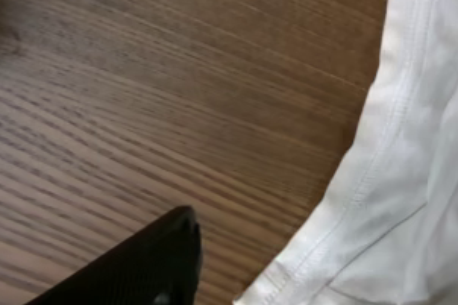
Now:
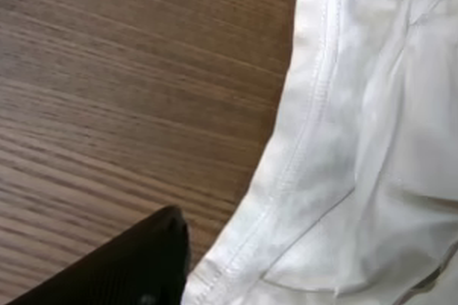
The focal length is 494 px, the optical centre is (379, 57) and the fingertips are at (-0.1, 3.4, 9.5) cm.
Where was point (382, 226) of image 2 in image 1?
[450, 244]
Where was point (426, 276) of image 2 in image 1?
out of view
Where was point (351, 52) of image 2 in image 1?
[434, 71]
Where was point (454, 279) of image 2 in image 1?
out of view
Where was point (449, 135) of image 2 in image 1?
out of view
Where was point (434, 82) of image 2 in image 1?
out of view
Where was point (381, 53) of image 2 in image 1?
out of view
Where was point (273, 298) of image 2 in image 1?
out of view
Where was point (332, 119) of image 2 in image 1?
[410, 135]
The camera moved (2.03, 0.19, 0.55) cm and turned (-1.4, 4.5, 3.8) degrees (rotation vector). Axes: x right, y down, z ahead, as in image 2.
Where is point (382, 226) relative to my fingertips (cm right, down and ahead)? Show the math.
In image 1: (450, 244)
Lens distortion: small
With the camera's turn undone = (450, 244) rotated by (1.4, -4.5, -3.8) degrees = (422, 225)
Disparity in x = 422 - 382 = 40 px
Pixels from centre = 422 - 379 = 43 px
Depth = (focal length × move right - pixels from centre × move ahead) / disparity = (494 × 2.03 - 43 × 0.55) / 40 = (1002.82 - 23.65) / 40 = 979.17 / 40 = 24.5 cm
Right of the camera = (x - centre x) × depth / focal length = (382 - 379) × 24.5 / 494 = 0.1 cm
Down from the camera = (y - centre y) × depth / focal length = (226 - 57) × 24.5 / 494 = 8.4 cm
From the fingertips = (right, down, depth) - fingertips = (0.1, 8.4, 24.5) - (-0.1, 3.4, 9.5) = (0.2, 5.0, 15.0) cm
Between the fingers? no
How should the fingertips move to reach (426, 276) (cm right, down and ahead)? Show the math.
In image 1: out of view, so can't triangulate
Depth by eye ≈ 25.5 cm
Right of the camera = (x - centre x) × depth / focal length = (426 - 379) × 25.5 / 494 = 2.4 cm
Down from the camera = (y - centre y) × depth / focal length = (276 - 57) × 25.5 / 494 = 11.3 cm
From the fingertips = (right, down, depth) - fingertips = (2.4, 11.3, 25.5) - (-0.1, 3.4, 9.5) = (2.5, 7.9, 16.0) cm
Between the fingers? no
